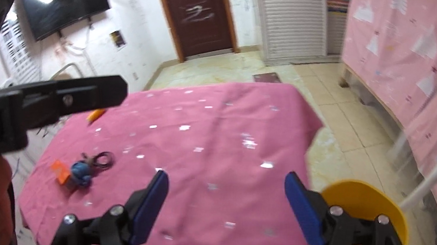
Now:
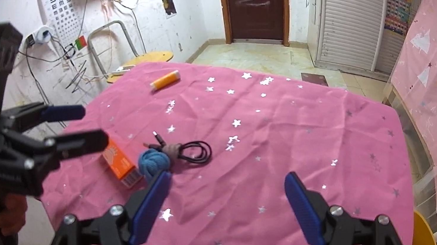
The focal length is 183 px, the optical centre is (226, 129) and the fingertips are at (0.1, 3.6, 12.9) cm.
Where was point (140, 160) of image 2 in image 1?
[70, 170]
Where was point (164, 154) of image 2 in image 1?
[85, 163]
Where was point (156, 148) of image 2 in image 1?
[82, 161]
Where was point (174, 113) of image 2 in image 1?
[100, 137]
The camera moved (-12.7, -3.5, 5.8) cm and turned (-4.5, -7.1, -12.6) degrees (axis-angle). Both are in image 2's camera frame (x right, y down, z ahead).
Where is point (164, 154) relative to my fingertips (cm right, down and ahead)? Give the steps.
Same point in image 1: (85, 163)
Lens distortion: too large to triangulate
Estimated depth ≈ 17.9 cm
Right of the camera ≈ -6.4 cm
Down from the camera ≈ 2.6 cm
Offset = (right, down, depth) − fingertips = (-6.4, 2.6, 17.9) − (0.1, 3.6, 12.9) = (-6.5, -1.0, 5.0) cm
Would the fingertips close on that exact spot? no
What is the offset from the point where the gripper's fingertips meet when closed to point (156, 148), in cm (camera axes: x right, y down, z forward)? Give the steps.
Same point in image 1: (82, 161)
Lens distortion: too large to triangulate
Estimated depth ≈ 18.7 cm
Right of the camera ≈ -7.6 cm
Down from the camera ≈ 2.1 cm
Offset = (right, down, depth) − fingertips = (-7.6, 2.1, 18.7) − (0.1, 3.6, 12.9) = (-7.7, -1.5, 5.8) cm
Would the fingertips close on that exact spot? no
